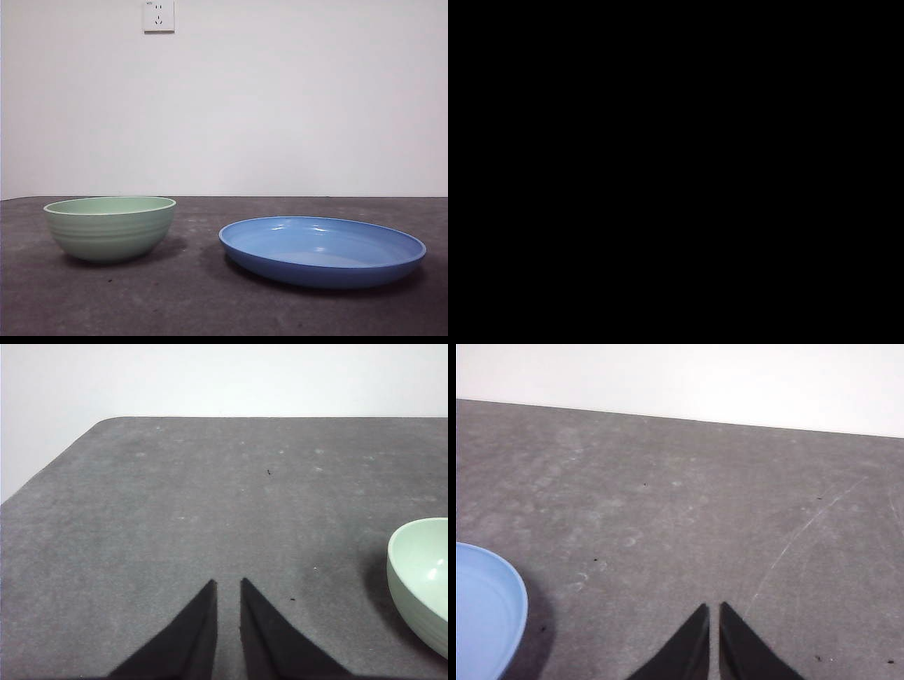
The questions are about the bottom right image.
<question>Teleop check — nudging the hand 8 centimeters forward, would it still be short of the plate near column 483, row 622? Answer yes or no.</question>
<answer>Yes</answer>
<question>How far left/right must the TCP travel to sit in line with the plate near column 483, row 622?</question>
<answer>Left by 16.1 centimeters</answer>
